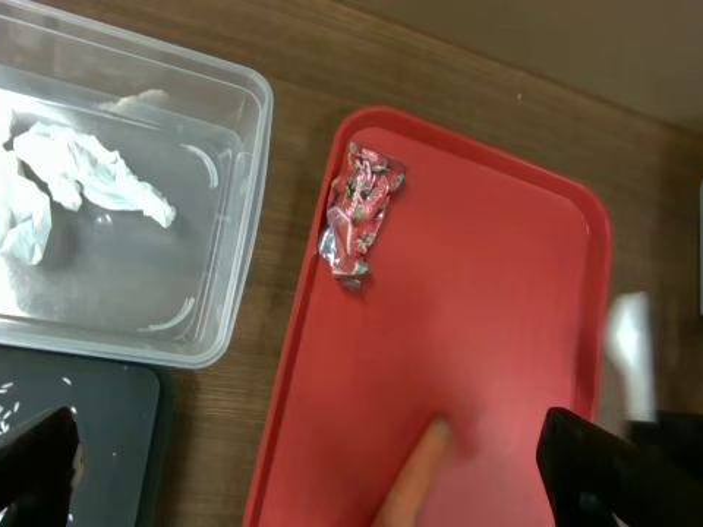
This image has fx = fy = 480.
Input: The surface at x=596, y=161 or the surface at x=216, y=191: which one is farther away from the camera? Tell me briefly.
Output: The surface at x=596, y=161 is the farther one.
Input: The surface at x=503, y=296 is how far from the surface at x=596, y=161, in metres? Tell me briefly.
Output: Close to 0.197 m.
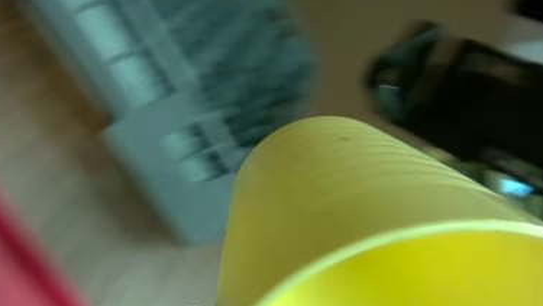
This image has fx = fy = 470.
Input: The surface at x=152, y=267 or the surface at x=336, y=212: which one is farther away from the camera? Tell me briefly.
Output: The surface at x=152, y=267 is the farther one.
Input: The surface at x=265, y=60 is how far from the surface at x=294, y=157, in metres? Tell me briefly.
Output: Close to 0.677 m.
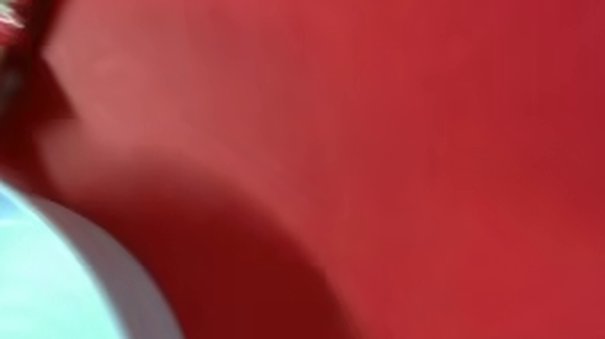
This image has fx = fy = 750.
Input: The surface at x=95, y=266 or the surface at x=301, y=225: which one is farther away from the camera? Tell me briefly.
Output: The surface at x=301, y=225 is the farther one.
Input: The surface at x=480, y=285 is how far from the surface at x=301, y=225, in metres? Tell me briefly.
Output: Close to 0.038 m.
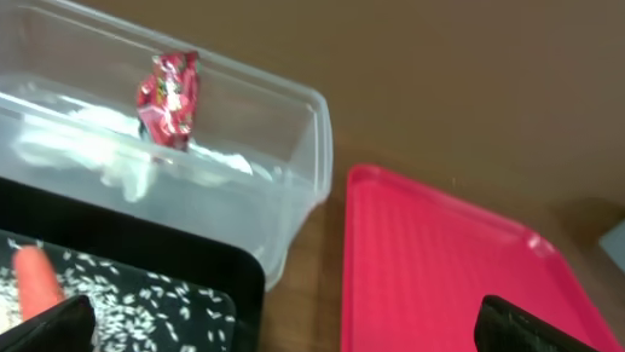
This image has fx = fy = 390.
Input: The surface at x=400, y=167 or the surface at x=1, y=318: which one is farther away from the camera? Tell me briefly.
Output: The surface at x=400, y=167 is the farther one.
Input: The surface at x=416, y=225 is how far from the surface at x=557, y=55, in metres? Tell me briefly.
Output: Close to 0.307 m.
